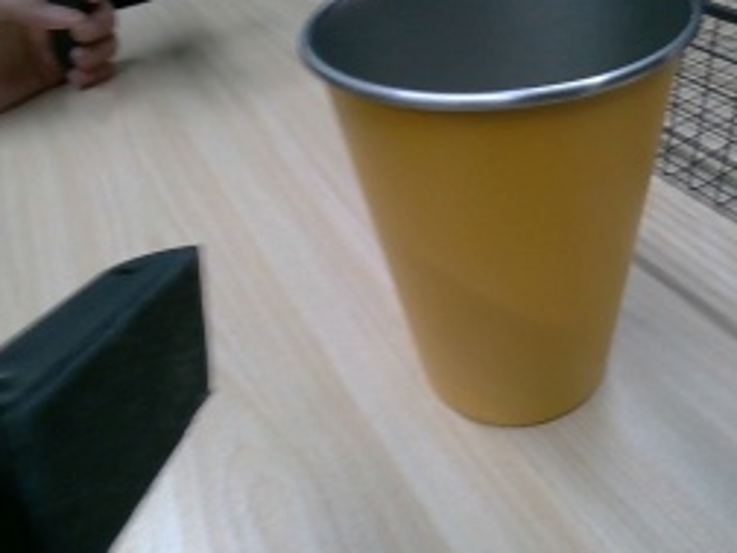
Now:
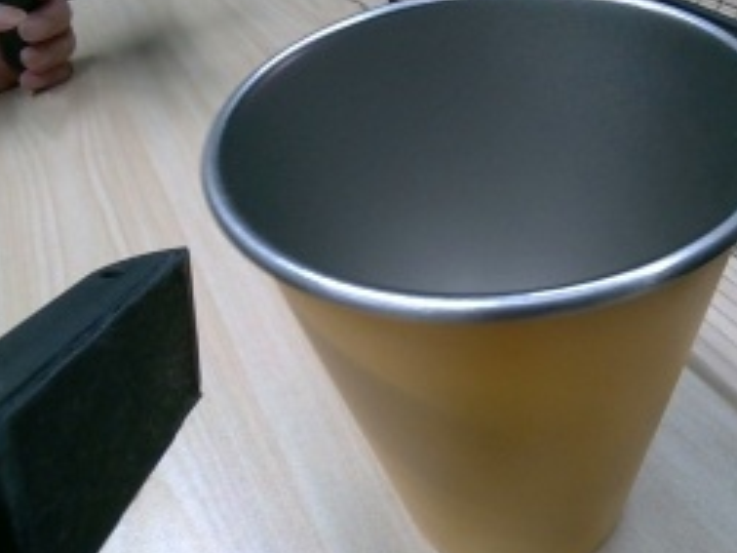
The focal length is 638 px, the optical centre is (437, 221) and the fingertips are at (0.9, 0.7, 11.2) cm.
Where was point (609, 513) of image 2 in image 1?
[594, 369]
